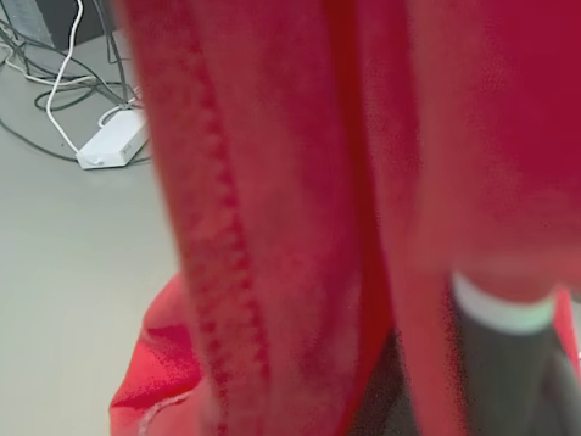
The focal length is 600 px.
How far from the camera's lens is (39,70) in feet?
5.681

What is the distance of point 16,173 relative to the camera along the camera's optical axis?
1.316 meters

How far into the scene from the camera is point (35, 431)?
793mm

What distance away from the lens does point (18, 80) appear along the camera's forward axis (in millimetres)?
1697

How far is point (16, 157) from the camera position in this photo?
1.367 m

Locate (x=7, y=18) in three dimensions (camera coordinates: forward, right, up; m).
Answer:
(1.832, -0.721, 0.527)

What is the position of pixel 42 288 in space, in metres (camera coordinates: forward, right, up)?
(1.013, -0.351, -0.103)

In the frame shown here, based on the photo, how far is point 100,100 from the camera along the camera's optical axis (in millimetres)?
1531

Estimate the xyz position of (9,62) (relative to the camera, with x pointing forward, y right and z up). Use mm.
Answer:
(1818, -710, 407)

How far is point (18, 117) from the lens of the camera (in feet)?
5.015

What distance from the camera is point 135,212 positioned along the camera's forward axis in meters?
1.132

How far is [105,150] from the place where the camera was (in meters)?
1.289
